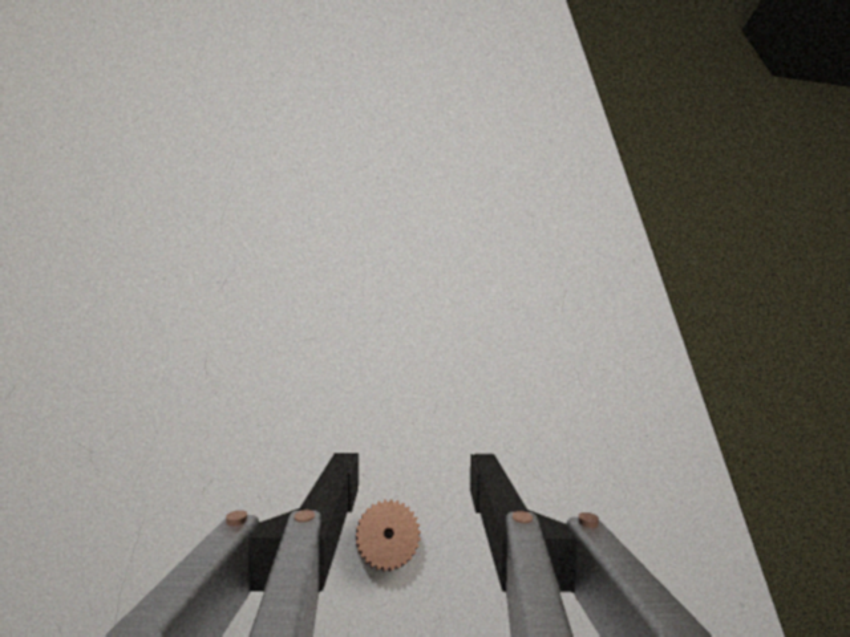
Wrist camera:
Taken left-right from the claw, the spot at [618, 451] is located 129 millimetres to the right.
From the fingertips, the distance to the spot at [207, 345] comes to 200 millimetres.
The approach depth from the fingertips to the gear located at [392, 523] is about 86 millimetres.
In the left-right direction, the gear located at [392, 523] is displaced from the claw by 12 millimetres to the left.
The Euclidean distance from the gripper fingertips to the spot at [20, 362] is 266 millimetres.
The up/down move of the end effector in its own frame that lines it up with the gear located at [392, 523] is 62 millimetres down.
